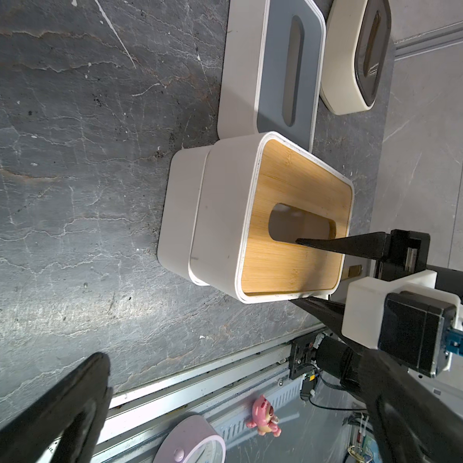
**In the image from the wrist camera, what shift lines the gripper up on the bamboo-lidded tissue box @ (253, 195)?**
right 1.3 cm, then up 2.0 cm

**Question for the scene: gripper goes 21 cm ahead in its facing direction — is the bamboo-lidded tissue box @ (253, 195) still beyond it?**
no

